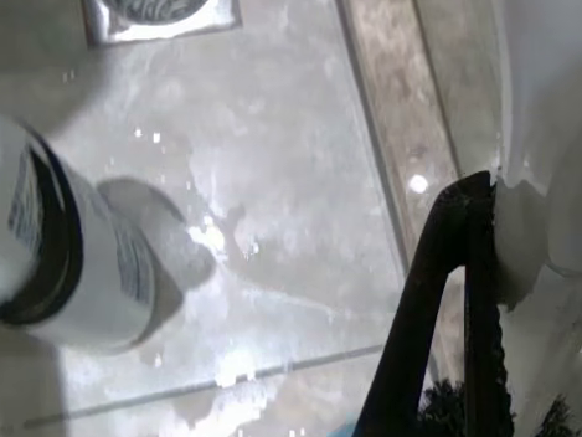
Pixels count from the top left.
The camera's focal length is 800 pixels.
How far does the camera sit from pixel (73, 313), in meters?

0.411 meters

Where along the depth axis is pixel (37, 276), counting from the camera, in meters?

0.360 meters

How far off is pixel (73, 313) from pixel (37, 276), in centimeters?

5.5 centimeters

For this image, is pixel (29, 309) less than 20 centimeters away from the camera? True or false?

false

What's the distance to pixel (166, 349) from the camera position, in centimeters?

52.0 centimeters

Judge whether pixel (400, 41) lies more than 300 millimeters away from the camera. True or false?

true

